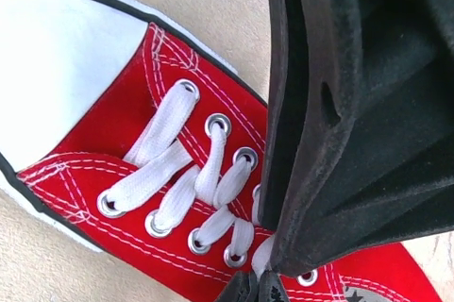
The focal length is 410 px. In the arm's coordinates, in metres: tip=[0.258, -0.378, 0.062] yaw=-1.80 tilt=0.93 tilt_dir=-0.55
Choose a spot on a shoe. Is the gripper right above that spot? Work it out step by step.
Shoe: pixel (102, 114)
Going straight down, the gripper lands at: (223, 268)
Error right in the picture ≈ -0.053 m
Error up in the picture ≈ 0.055 m
Picture right, in the arm's axes = (cos(yaw), sin(yaw)) = (cos(-1.80), sin(-1.80)) = (-0.227, -0.974)
Picture up, in the arm's axes = (-sin(yaw), cos(yaw)) = (0.974, -0.227)
Move = error right × picture right + error up × picture up = -0.053 × (-0.227, -0.974) + 0.055 × (0.974, -0.227) = (0.066, 0.039) m
Target = tip + move = (0.258, -0.378) + (0.066, 0.039) = (0.324, -0.339) m
Distance to move = √(0.066² + 0.039²) = 0.077 m
Lined up (within 0.02 m)? 0.077 ≥ 0.02, so no
